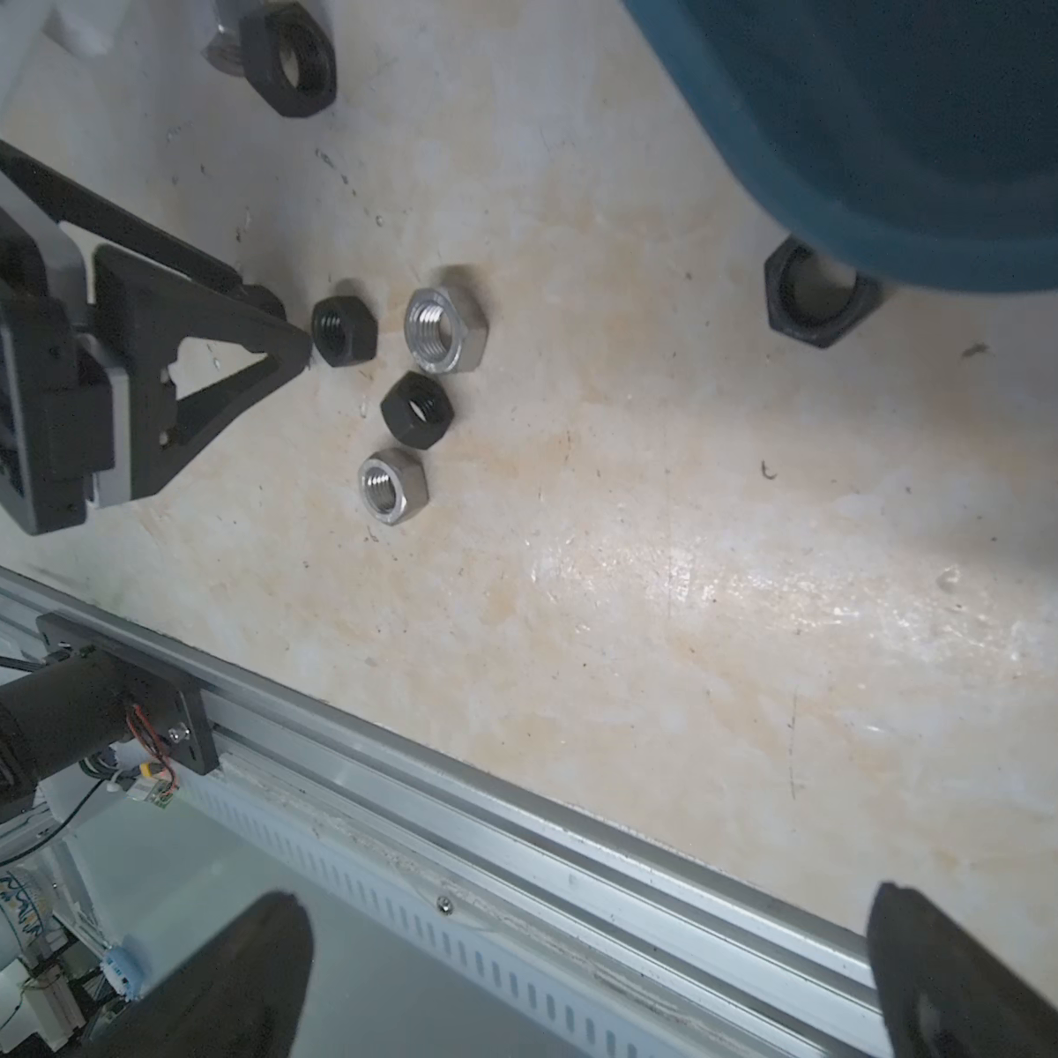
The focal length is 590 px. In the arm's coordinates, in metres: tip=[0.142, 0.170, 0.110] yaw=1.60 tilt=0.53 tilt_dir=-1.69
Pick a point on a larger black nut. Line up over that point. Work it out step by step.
Larger black nut: pixel (288, 60)
Where the gripper would land: (765, 627)
Error right in the image ≈ -0.158 m
Error up in the image ≈ 0.146 m
Image right, in the arm's axes = (cos(yaw), sin(yaw)) = (cos(1.60), sin(1.60)) = (-0.029, 1.000)
Image up, in the arm's axes = (-sin(yaw), cos(yaw)) = (-1.000, -0.029)
Move = error right · image right + error up · image up = -0.158 · (-0.029, 1.000) + 0.146 · (-1.000, -0.029) = (-0.141, -0.162) m
New position = tip + move = (0.142, 0.170) + (-0.141, -0.162) = (0.001, 0.008) m
Length of the move = √((-0.141)² + (-0.162)²) = 0.215 m
Lined up already (within 0.02 m)? 0.215 ≥ 0.02, so no
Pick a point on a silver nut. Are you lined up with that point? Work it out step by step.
Silver nut: pixel (447, 328)
Where the gripper would land: (765, 627)
Error right in the image ≈ -0.113 m
Error up in the image ≈ 0.075 m
Image right, in the arm's axes = (cos(yaw), sin(yaw)) = (cos(1.60), sin(1.60)) = (-0.029, 1.000)
Image up, in the arm's axes = (-sin(yaw), cos(yaw)) = (-1.000, -0.029)
Move = error right · image right + error up · image up = -0.113 · (-0.029, 1.000) + 0.075 · (-1.000, -0.029) = (-0.072, -0.115) m
New position = tip + move = (0.142, 0.170) + (-0.072, -0.115) = (0.070, 0.055) m
Length of the move = √((-0.072)² + (-0.115)²) = 0.136 m
Lined up (within 0.02 m)? 0.136 ≥ 0.02, so no
